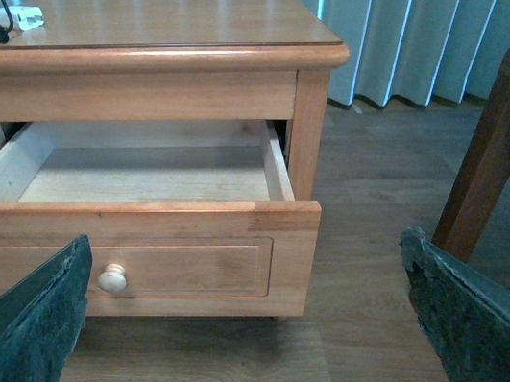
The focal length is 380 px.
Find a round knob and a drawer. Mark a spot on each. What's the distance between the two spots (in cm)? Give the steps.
Round knob: pixel (111, 281), depth ≈ 33.3 cm
Drawer: pixel (214, 183), depth ≈ 51.9 cm
Offset in the image plane ≈ 11.8 cm
Depth offset = 51.9 - 33.3 = 18.6 cm
Total distance = sqrt(offset in the image plane^2 + depth offset^2) = sqrt(11.8^2 + 18.6^2) = 22.0 cm
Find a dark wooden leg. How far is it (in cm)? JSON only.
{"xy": [488, 164], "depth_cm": 53.6}
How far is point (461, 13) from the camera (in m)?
1.324
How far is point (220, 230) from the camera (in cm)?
32.8
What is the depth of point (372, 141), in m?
1.223
